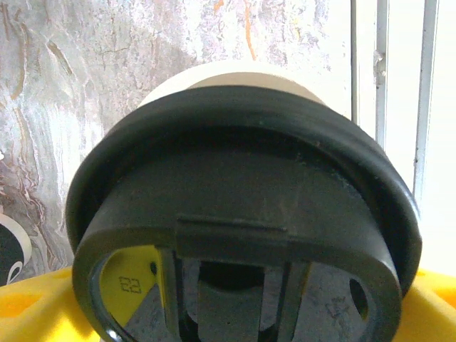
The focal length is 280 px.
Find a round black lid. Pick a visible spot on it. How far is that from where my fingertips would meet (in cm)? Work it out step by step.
Where the fingertips would meet: at (235, 276), depth ≈ 9.3 cm
Round black lid: at (242, 214), depth ≈ 5.2 cm
Ahead = object depth - fingertip depth = 5.2 - 9.3 = -4.1 cm
Right of the fingertips ≈ 0.1 cm
Down from the fingertips ≈ -2.7 cm
Distance = sqrt(ahead^2 + right^2 + down^2) = sqrt((-4.1)^2 + 0.1^2 + (-2.7)^2) = 4.9 cm
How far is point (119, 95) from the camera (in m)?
0.20
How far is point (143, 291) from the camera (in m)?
0.08
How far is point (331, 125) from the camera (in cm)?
6.1
